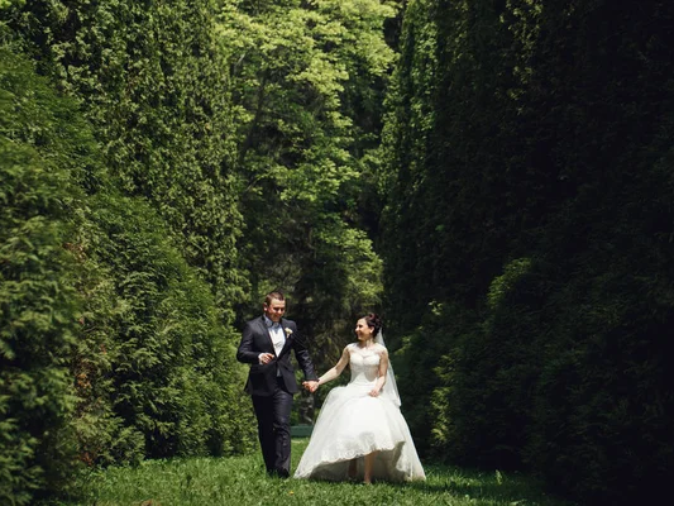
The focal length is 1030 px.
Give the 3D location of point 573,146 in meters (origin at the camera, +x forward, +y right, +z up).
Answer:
(13.52, 3.11, 1.40)

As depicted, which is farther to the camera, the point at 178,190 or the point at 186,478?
the point at 178,190

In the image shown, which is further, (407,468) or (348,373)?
(348,373)

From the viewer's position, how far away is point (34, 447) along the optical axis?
6851 millimetres

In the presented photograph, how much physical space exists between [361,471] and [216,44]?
11.5m

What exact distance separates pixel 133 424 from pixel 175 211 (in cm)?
487

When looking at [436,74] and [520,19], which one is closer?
[520,19]

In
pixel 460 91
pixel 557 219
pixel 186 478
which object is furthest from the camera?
pixel 460 91

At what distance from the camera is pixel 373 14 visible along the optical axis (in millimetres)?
32498

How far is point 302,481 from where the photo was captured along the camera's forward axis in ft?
36.3

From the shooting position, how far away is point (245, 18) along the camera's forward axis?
93.6ft

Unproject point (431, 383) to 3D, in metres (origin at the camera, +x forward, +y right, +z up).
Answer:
(18.12, 1.67, -2.30)

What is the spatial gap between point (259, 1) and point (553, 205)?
18.5 meters

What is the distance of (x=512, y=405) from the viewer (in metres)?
13.1

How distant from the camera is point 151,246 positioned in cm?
1407

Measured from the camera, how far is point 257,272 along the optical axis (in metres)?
33.1

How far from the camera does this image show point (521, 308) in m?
13.9

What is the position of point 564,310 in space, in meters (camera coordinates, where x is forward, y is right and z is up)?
(11.93, 2.64, -0.67)

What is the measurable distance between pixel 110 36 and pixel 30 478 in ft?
28.6

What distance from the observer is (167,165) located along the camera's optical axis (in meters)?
16.7

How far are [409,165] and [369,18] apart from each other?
959cm

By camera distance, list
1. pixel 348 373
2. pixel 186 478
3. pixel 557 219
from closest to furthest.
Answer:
pixel 186 478 < pixel 557 219 < pixel 348 373

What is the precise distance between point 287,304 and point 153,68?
1976 cm
